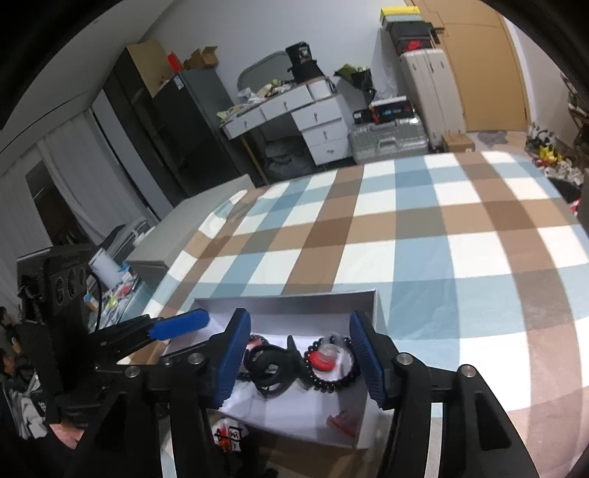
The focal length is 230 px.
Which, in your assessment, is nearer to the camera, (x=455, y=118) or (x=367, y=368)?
(x=367, y=368)

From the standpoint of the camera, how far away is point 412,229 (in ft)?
0.820

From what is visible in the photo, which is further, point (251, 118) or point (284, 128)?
point (284, 128)

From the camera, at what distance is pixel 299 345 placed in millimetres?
197

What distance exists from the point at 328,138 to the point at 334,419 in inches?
65.02

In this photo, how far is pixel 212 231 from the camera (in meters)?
0.492

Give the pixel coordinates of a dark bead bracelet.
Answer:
(333, 382)

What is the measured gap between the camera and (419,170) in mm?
342

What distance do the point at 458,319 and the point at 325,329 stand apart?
115 millimetres

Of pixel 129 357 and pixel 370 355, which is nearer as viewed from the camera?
pixel 370 355

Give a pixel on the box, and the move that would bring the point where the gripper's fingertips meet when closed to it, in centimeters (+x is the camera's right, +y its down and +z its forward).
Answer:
(294, 305), offset (-0.5, 0.2, 4.0)

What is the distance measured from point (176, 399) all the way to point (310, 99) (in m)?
1.641

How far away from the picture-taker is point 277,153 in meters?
1.818

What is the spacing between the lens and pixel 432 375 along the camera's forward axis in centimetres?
6.7

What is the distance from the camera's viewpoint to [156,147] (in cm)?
199.2

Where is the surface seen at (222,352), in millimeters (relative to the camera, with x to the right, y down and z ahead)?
(-30, 37, 78)

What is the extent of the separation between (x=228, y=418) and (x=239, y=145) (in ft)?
6.860

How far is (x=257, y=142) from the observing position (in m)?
1.876

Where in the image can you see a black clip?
(274, 367)

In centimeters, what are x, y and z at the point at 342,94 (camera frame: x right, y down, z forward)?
(32.4, -124.7, 142.3)
